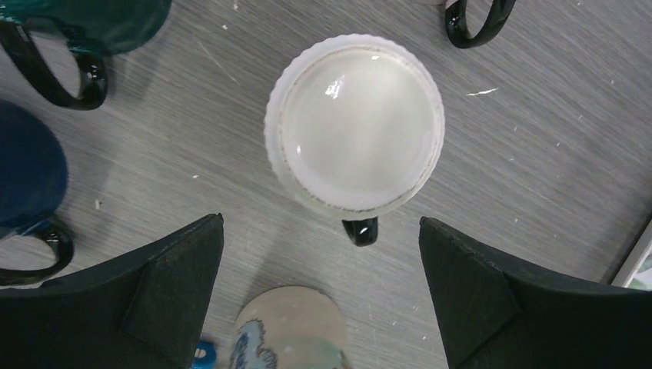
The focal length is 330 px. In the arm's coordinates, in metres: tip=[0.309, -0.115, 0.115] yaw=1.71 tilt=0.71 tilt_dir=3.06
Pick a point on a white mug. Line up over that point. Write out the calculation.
White mug: at (354, 117)
Spot straight below the gripper: (317, 221)
Error right in the picture ≈ 0.015 m
Error up in the picture ≈ 0.047 m
Picture right, in the arm's axes = (cos(yaw), sin(yaw)) = (cos(1.71), sin(1.71)) = (-0.139, 0.990)
Picture up, in the arm's axes = (-sin(yaw), cos(yaw)) = (-0.990, -0.139)
Move = error right × picture right + error up × picture up = 0.015 × (-0.139, 0.990) + 0.047 × (-0.990, -0.139) = (-0.049, 0.008) m
New position = tip + move = (0.309, -0.115) + (-0.049, 0.008) = (0.260, -0.107) m
Distance to move = √((-0.049)² + 0.008²) = 0.050 m
Lined up before the move (within 0.02 m)? 0.050 ≥ 0.02, so no
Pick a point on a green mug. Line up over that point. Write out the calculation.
Green mug: at (104, 27)
Spot straight below the gripper: (317, 221)
Error right in the picture ≈ -0.100 m
Error up in the picture ≈ 0.093 m
Picture right, in the arm's axes = (cos(yaw), sin(yaw)) = (cos(1.71), sin(1.71)) = (-0.139, 0.990)
Picture up, in the arm's axes = (-sin(yaw), cos(yaw)) = (-0.990, -0.139)
Move = error right × picture right + error up × picture up = -0.100 × (-0.139, 0.990) + 0.093 × (-0.990, -0.139) = (-0.078, -0.112) m
New position = tip + move = (0.309, -0.115) + (-0.078, -0.112) = (0.231, -0.227) m
Distance to move = √((-0.078)² + (-0.112)²) = 0.136 m
Lined up before the move (within 0.02 m)? 0.136 ≥ 0.02, so no
